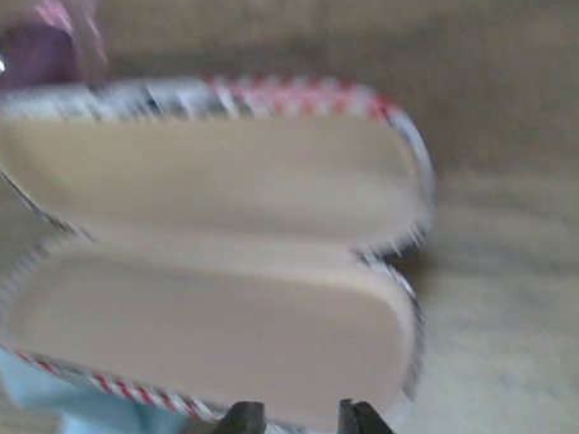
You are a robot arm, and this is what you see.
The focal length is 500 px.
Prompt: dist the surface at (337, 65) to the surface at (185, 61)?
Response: 2.3 inches

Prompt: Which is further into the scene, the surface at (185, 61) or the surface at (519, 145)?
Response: The surface at (185, 61)

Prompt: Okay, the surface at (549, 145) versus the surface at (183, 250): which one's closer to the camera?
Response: The surface at (549, 145)

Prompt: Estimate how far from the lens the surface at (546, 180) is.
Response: 5.9 inches

